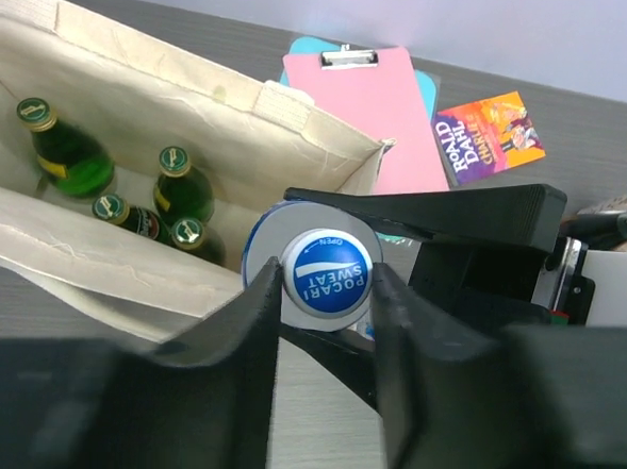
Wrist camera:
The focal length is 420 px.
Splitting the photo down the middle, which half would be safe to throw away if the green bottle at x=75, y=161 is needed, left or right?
Right.
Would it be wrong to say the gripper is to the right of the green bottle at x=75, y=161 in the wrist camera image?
No.
